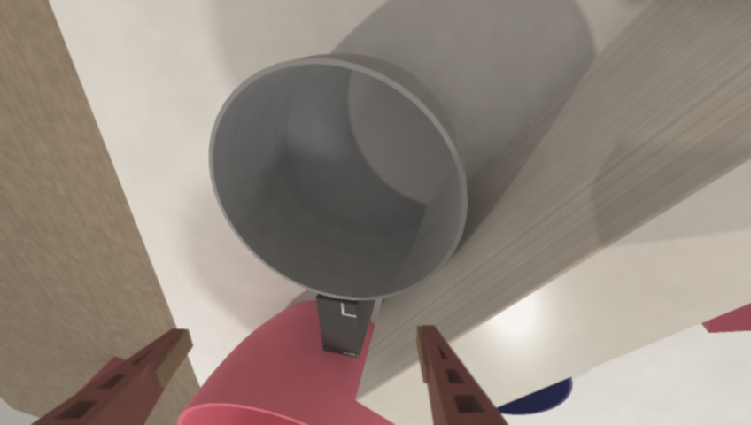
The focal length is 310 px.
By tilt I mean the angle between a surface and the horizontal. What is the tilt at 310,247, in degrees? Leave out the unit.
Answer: 86
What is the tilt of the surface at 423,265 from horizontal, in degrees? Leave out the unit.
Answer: 89
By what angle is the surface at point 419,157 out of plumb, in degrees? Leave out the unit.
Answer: 90
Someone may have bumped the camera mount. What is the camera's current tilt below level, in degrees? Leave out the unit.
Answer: 57
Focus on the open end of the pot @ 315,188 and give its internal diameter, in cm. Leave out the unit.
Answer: 14.4
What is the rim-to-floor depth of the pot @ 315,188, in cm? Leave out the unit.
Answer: 8.1
